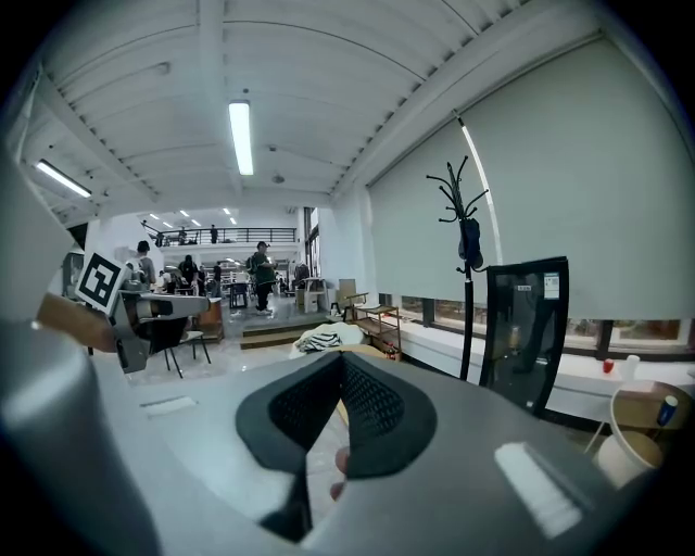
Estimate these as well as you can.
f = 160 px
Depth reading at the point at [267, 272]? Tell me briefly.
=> Close to 3.42 metres.
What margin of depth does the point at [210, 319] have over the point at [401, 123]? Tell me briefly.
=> It's 0.90 metres farther away.
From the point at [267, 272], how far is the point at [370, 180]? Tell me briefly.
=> roughly 2.76 metres
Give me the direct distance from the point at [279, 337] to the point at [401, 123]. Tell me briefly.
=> About 3.35 metres, straight-line.
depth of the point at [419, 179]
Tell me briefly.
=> 1.62 metres or so.
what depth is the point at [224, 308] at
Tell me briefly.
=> 3.92 metres or so.
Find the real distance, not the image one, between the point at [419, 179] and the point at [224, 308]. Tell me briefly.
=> ~5.22 metres
